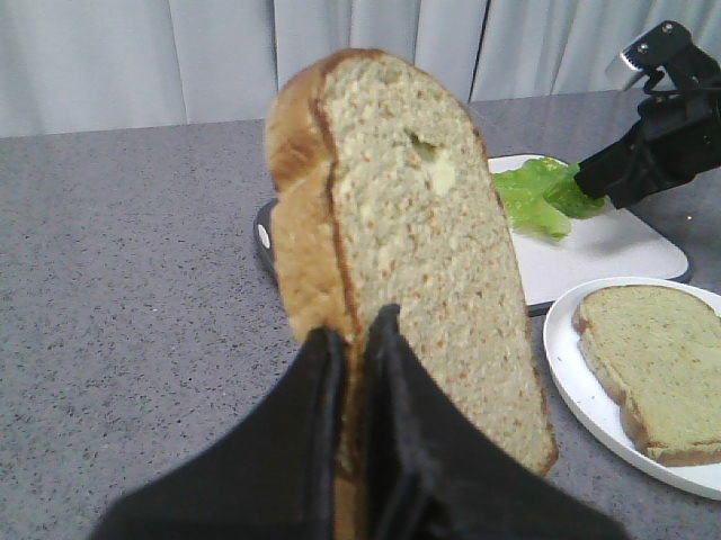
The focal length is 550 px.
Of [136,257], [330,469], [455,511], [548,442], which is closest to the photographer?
[455,511]

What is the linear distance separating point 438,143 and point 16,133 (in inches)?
25.84

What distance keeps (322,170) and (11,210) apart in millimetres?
504

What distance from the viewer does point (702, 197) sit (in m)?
0.592

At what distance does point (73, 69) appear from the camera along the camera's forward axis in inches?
24.72

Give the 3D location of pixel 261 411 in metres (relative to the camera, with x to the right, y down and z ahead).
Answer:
(-0.015, 0.025, 0.085)

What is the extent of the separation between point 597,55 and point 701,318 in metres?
0.567

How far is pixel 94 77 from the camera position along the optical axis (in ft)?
2.095

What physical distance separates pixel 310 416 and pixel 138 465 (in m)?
0.272

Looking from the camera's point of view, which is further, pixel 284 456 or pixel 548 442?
pixel 548 442

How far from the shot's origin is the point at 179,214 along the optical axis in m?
0.523

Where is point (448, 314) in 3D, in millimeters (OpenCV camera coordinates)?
(23, 18, 147)

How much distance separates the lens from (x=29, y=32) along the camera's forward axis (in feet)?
1.953

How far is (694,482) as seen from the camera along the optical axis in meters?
0.289

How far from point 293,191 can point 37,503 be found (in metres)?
0.266

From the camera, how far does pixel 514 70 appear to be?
31.73 inches

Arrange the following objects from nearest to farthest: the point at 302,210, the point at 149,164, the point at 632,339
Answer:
the point at 302,210, the point at 632,339, the point at 149,164

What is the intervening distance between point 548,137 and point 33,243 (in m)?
0.583

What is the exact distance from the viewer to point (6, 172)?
0.575 metres

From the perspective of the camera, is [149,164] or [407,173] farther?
[149,164]

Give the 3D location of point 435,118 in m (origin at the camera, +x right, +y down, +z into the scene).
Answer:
(0.021, -0.036, 0.155)

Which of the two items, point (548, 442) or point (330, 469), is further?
point (548, 442)

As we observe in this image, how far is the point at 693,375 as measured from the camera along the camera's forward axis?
13.67 inches
